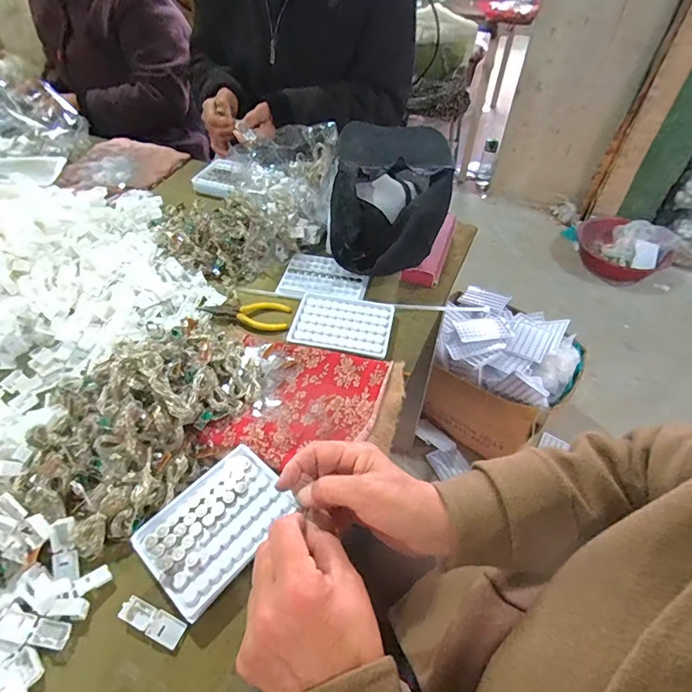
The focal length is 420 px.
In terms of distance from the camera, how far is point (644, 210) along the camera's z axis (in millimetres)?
1717

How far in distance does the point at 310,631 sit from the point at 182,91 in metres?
1.259

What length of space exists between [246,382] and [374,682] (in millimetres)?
322

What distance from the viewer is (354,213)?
57.9cm

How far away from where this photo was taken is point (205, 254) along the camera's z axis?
2.115 ft

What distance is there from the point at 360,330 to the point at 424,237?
16.2 cm

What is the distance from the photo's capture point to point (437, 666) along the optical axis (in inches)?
14.59

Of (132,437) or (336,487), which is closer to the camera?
(336,487)

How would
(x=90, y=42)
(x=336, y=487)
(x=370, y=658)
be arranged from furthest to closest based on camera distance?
1. (x=90, y=42)
2. (x=336, y=487)
3. (x=370, y=658)

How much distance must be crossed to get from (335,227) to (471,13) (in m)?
1.714

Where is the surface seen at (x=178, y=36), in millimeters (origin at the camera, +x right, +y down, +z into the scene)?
(-450, -833, 1141)

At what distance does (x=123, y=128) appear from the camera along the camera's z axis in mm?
1167

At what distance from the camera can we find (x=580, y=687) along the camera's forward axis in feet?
0.741

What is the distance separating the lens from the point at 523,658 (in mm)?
261

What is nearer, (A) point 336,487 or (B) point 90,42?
(A) point 336,487

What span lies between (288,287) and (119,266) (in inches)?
9.66

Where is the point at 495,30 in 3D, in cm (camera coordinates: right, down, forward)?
(60.7, -128.4, 172.6)

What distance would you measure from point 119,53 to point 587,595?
1.452 metres

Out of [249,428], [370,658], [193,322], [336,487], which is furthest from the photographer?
[193,322]

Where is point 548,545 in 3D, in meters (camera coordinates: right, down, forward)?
(0.151, 0.148, 0.316)

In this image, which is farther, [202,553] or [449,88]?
[449,88]

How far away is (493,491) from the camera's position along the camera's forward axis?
1.060ft

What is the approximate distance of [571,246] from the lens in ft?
5.948
